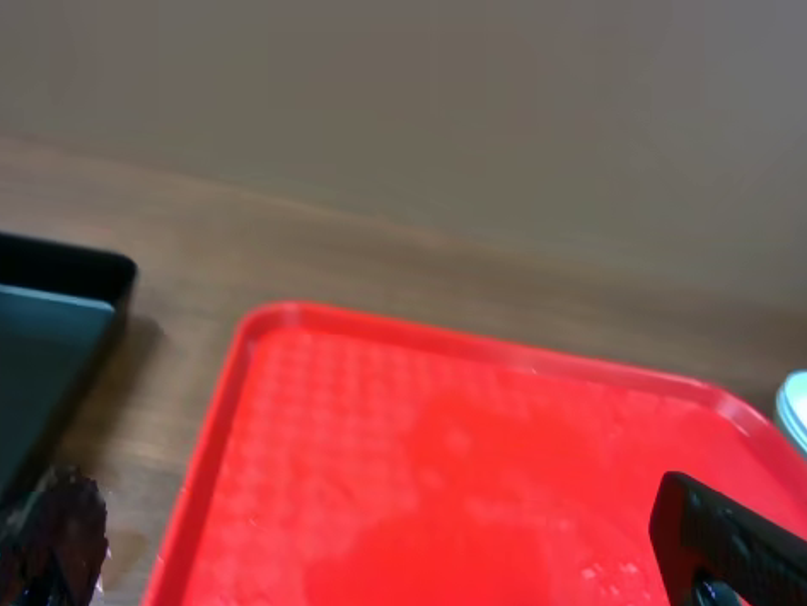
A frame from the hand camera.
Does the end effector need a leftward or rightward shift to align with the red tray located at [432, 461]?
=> Should be right.
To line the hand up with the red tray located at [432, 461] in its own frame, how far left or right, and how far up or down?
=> Go 1.3 inches to the right and 6.0 inches down.
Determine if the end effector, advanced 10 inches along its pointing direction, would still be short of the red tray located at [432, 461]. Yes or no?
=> No
